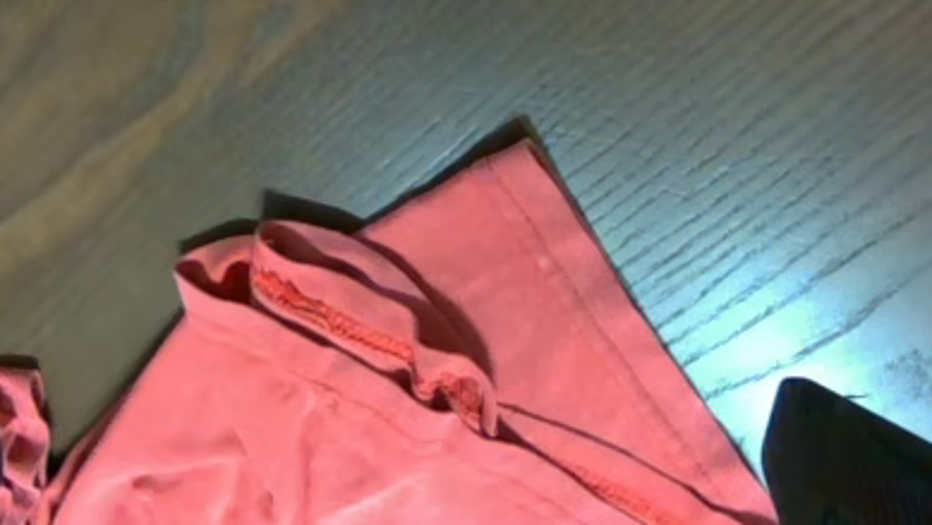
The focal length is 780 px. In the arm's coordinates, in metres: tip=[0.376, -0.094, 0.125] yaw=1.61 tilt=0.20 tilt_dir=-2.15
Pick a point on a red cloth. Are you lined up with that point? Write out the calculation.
Red cloth: at (413, 420)
Going straight down, the gripper lands at: (456, 139)
Gap right in the image: about -0.010 m
Gap up in the image: about -0.092 m
Image right, in the arm's axes = (cos(yaw), sin(yaw)) = (cos(1.61), sin(1.61)) = (-0.039, 0.999)
Image up, in the arm's axes = (-sin(yaw), cos(yaw)) = (-0.999, -0.039)
Move = gap right * image right + gap up * image up = -0.010 * (-0.039, 0.999) + (-0.092) * (-0.999, -0.039) = (0.092, -0.006) m
Target = tip + move = (0.376, -0.094) + (0.092, -0.006) = (0.468, -0.100) m
Distance to move = sqrt(0.092^2 + (-0.006)^2) = 0.092 m
Lined up (within 0.02 m)? 0.092 >= 0.02, so no
